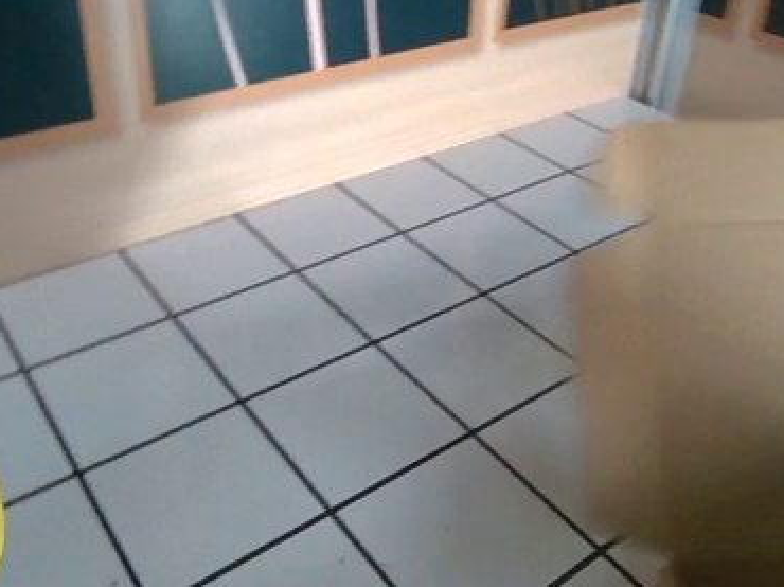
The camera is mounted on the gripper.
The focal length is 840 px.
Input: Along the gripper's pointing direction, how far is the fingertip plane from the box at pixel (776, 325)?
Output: 250 millimetres
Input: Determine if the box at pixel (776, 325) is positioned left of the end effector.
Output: nope
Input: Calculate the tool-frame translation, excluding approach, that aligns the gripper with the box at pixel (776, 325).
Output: right by 172 millimetres, down by 157 millimetres
